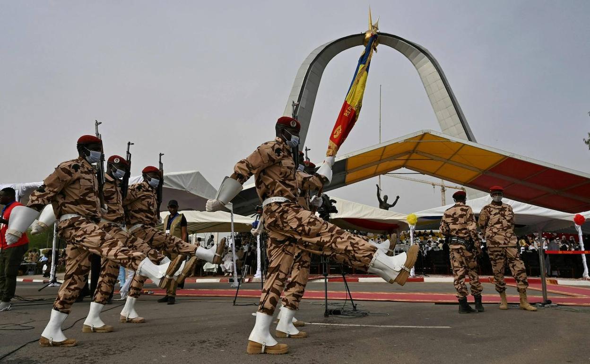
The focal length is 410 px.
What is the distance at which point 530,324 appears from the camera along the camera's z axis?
15.1 ft

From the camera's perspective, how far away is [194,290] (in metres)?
10.3

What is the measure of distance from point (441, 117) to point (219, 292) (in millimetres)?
18793

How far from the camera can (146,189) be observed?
534cm

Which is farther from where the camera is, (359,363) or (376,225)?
(376,225)

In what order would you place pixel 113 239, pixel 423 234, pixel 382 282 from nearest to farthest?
pixel 113 239, pixel 382 282, pixel 423 234

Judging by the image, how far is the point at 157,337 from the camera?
384cm

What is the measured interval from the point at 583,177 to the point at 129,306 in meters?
13.8

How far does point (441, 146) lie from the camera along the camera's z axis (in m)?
15.0

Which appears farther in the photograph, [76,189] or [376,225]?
[376,225]

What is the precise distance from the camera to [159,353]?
3148 mm

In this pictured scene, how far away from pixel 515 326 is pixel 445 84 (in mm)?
21956

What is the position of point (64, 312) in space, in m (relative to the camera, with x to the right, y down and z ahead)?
(-1.97, 1.11, 3.51)

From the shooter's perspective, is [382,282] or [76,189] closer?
[76,189]

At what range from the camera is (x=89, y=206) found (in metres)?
3.80

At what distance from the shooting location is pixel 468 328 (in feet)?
14.0

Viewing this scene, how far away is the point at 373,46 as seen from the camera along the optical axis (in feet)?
31.9

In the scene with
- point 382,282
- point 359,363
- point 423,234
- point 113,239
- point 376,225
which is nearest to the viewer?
point 359,363

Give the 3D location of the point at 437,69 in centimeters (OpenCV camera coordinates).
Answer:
(848, -673, 2458)

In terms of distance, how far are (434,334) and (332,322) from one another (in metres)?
1.23

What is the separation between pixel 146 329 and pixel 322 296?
423 centimetres

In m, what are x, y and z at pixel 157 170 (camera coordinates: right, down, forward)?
(-1.87, -0.15, 5.59)

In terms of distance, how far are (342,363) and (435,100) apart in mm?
23992
